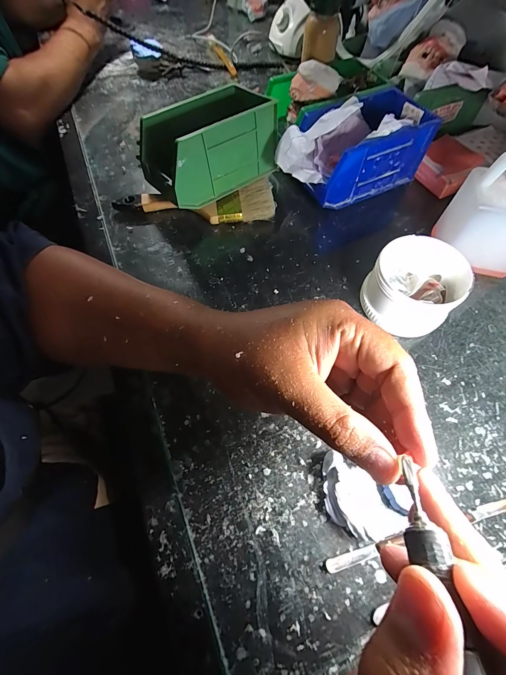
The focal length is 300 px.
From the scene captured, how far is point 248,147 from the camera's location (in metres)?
0.386

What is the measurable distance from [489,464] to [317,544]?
0.176 meters

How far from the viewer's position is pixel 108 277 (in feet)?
0.873

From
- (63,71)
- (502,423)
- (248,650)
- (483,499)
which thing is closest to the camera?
(248,650)

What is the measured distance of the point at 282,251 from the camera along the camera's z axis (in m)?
0.395

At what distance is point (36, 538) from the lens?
222 mm

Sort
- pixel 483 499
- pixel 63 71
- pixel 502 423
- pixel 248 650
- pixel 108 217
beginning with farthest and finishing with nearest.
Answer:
pixel 63 71 > pixel 108 217 > pixel 502 423 > pixel 483 499 > pixel 248 650

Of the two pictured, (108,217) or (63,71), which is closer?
(108,217)

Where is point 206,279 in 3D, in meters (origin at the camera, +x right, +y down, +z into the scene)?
(-0.059, -0.074, 0.378)

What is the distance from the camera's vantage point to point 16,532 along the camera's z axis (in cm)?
20.9

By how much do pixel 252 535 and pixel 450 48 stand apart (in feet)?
2.112

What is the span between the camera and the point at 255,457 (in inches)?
11.03

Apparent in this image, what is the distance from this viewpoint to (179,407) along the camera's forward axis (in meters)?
0.303

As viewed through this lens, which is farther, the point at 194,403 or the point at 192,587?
the point at 194,403

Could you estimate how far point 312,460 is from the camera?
27.9cm

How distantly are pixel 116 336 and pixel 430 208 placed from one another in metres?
0.456

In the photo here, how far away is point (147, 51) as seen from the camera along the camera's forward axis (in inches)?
22.85

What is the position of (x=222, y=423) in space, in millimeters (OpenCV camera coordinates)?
(-30, 85, 294)

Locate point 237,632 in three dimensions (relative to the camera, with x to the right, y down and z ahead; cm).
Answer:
(-1.1, 22.2, 22.5)

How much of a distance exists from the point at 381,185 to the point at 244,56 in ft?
1.627

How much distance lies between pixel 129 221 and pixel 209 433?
0.316 m

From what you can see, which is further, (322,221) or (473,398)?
(322,221)

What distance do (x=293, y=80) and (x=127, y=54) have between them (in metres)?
0.462
